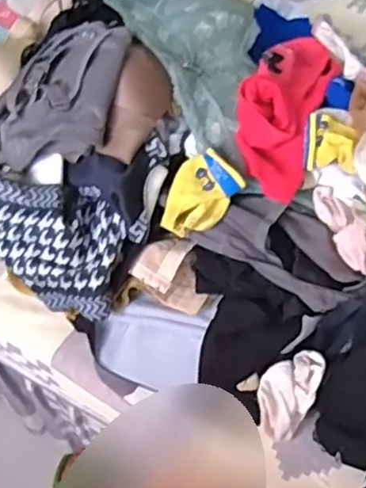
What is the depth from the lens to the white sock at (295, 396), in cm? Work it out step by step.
Edges: (303, 350), (272, 443)
Actual size across the line of sight ≈ 10.1 cm
Apparent size = √((303 − 272)² + (443 − 350)²) = 98 px
Focal length ≈ 620 px
Depth = focal length × actual size ÷ apparent size = 620 × 10.1 ÷ 98 = 63.9 cm
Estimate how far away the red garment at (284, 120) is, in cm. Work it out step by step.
Edges: (315, 39), (263, 194)
Actual size across the line of sight ≈ 17.8 cm
Apparent size = √((315 − 263)² + (194 − 39)²) = 163 px
Depth = focal length × actual size ÷ apparent size = 620 × 17.8 ÷ 163 = 67.7 cm
